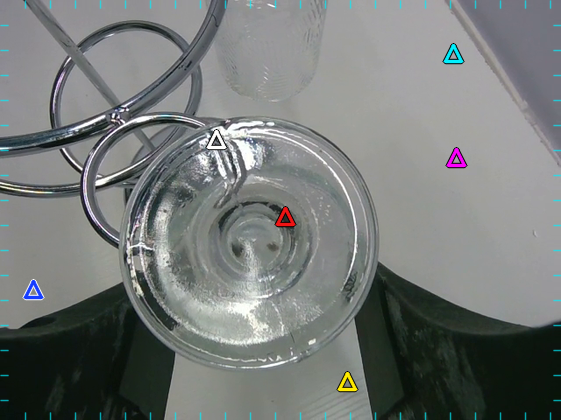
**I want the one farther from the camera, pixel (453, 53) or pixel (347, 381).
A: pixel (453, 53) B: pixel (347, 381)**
A

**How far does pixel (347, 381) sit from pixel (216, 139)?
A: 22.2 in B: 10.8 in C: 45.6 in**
B

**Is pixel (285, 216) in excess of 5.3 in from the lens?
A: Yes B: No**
B

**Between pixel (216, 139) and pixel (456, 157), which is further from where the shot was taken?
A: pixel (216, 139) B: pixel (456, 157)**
B

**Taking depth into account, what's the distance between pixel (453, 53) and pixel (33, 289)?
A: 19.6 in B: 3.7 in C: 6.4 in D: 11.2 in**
A

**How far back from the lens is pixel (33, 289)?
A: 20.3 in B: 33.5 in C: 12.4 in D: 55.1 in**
C

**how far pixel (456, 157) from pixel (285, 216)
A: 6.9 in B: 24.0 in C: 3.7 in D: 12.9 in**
D

